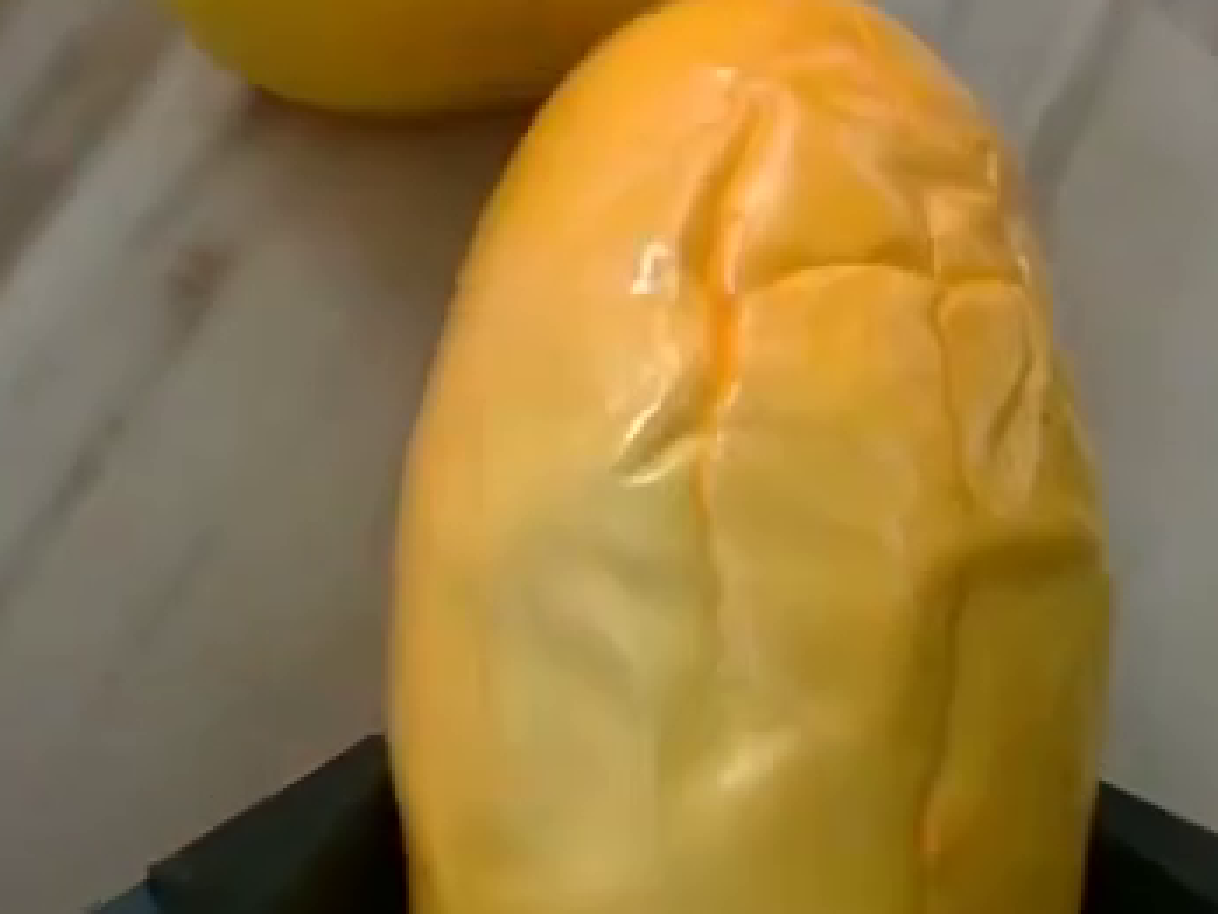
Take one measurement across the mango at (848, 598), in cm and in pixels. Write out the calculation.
Physical span ≈ 5.0 cm
Edges: (393, 598), (1107, 598)
Span in pixels = 1107 − 393 = 714 px
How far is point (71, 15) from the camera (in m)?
0.114
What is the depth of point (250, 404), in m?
0.113
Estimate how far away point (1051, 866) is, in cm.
7.2
